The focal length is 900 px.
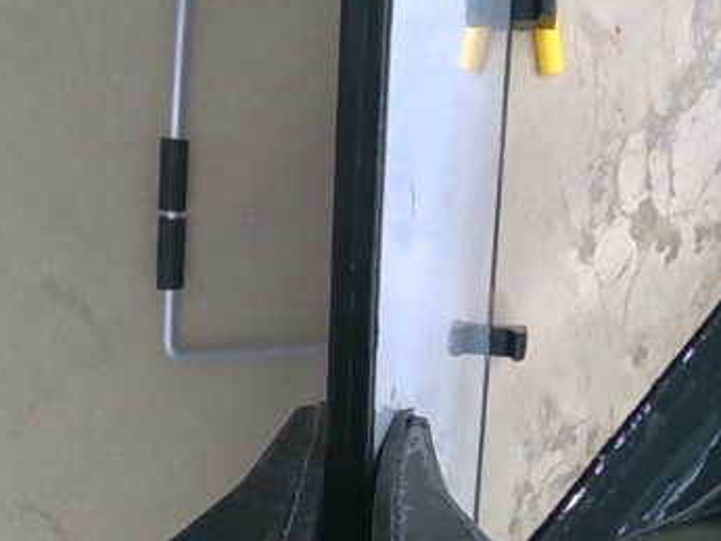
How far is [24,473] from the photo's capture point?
32.1cm

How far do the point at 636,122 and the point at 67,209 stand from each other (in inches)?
11.69

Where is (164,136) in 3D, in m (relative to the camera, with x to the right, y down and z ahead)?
(-0.071, -0.048, 0.331)

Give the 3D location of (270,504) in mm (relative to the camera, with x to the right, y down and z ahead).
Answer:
(-10, 26, 101)

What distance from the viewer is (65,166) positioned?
0.31 m

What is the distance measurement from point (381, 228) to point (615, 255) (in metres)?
0.39

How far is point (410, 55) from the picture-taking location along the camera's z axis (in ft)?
0.39

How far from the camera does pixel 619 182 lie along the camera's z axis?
47.0 cm

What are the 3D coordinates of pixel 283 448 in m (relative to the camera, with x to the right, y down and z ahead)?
(-0.010, 0.024, 0.123)

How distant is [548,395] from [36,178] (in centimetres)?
27.7

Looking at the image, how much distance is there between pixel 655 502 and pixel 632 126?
0.727 feet

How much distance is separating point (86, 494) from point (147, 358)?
0.05 m

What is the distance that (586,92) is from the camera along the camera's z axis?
0.45 m

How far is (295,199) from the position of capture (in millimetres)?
365

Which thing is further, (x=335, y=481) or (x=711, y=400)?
(x=711, y=400)

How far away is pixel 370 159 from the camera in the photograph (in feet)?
0.35

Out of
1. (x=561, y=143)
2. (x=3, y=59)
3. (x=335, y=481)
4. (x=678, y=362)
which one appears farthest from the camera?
(x=678, y=362)

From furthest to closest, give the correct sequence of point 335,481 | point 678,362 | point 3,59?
1. point 678,362
2. point 3,59
3. point 335,481

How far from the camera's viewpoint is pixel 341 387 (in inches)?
4.42

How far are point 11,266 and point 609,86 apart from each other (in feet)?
0.98

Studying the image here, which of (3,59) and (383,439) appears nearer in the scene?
(383,439)

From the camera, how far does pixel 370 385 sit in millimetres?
112

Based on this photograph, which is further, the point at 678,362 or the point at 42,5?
the point at 678,362
